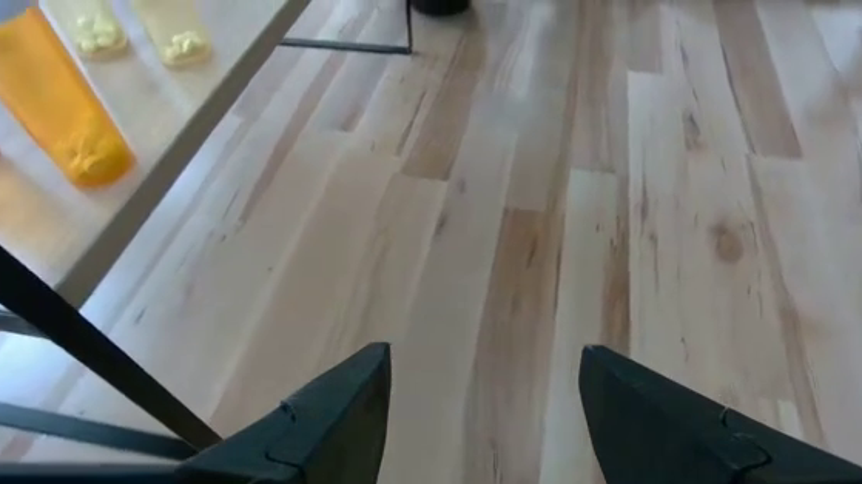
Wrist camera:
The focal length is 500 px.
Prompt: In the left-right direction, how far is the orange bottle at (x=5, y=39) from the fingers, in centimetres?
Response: 13.7 cm left, more or less.

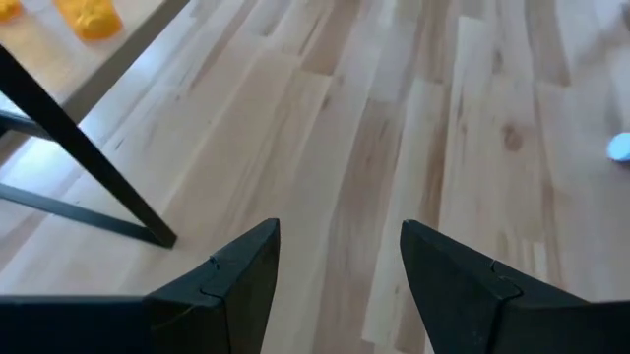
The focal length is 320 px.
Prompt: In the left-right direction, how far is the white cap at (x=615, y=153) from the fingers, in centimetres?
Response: 28.2 cm right, more or less.

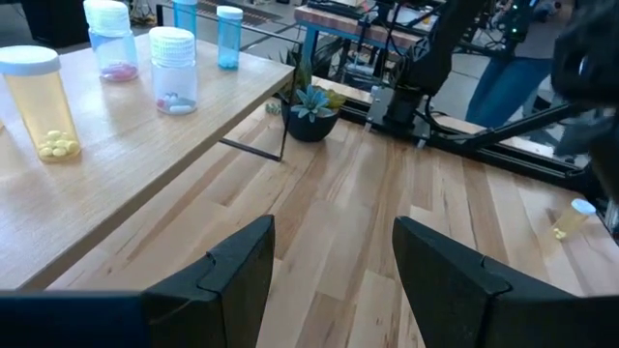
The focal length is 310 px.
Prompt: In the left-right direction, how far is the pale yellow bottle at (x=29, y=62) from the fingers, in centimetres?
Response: 15.4 cm left, more or less.

